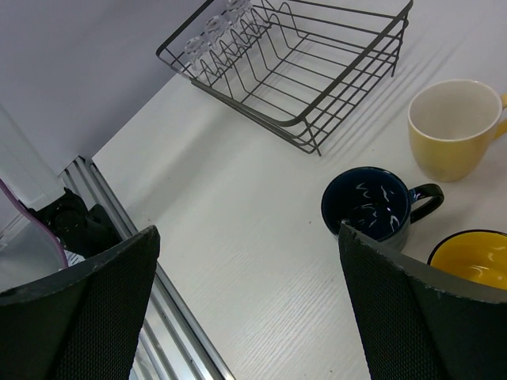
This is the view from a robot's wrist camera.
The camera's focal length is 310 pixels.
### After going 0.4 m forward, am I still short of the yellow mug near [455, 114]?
No.

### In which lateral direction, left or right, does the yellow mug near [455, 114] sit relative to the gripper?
Right.

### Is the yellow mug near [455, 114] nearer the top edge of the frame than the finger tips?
Yes.

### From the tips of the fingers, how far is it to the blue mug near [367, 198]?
0.257 m.

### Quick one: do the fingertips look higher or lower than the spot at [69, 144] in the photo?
Lower.

